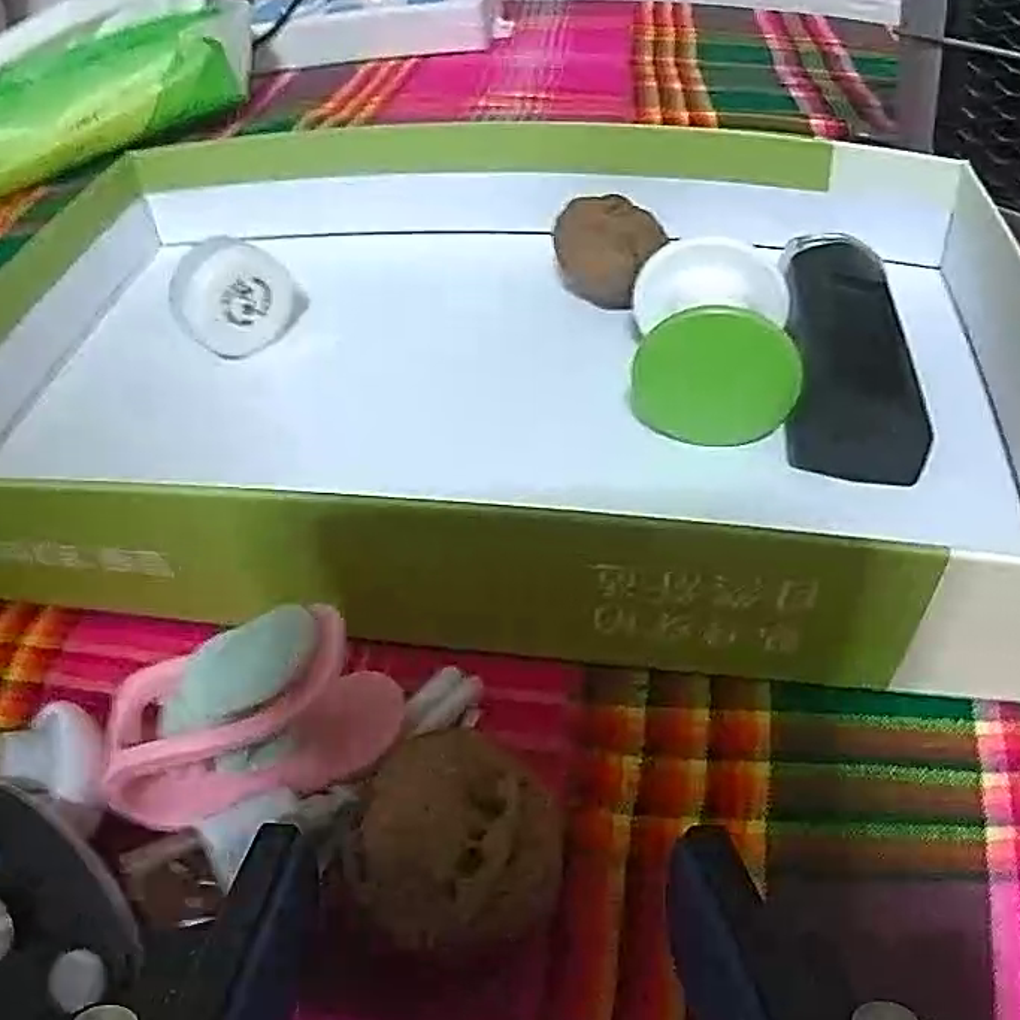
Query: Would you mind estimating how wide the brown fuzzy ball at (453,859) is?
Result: Around 2.7 centimeters across.
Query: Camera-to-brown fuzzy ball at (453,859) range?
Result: 10.8 centimeters, roughly.
